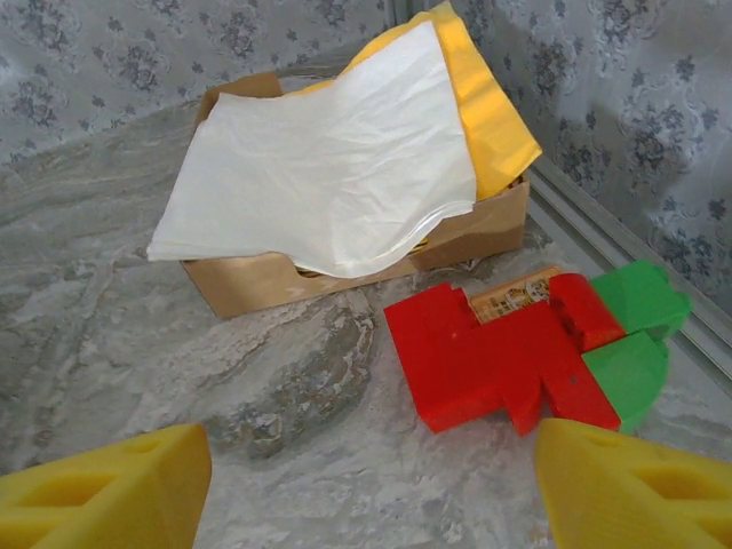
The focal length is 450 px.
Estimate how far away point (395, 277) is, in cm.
29.3
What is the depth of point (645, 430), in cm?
21.4
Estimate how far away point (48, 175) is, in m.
0.445
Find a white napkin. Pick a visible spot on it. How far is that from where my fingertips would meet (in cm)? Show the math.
Where the fingertips would meet: at (372, 444), depth ≈ 9.3 cm
White napkin: at (336, 176), depth ≈ 30.1 cm
Forward = object depth - fingertip depth = 30.1 - 9.3 = 20.8 cm
Right of the fingertips ≈ -2.2 cm
Down from the fingertips ≈ -10.2 cm
Straight-line distance = √(forward² + right² + down²) = √(20.8² + (-2.2)² + (-10.2)²) = 23.3 cm
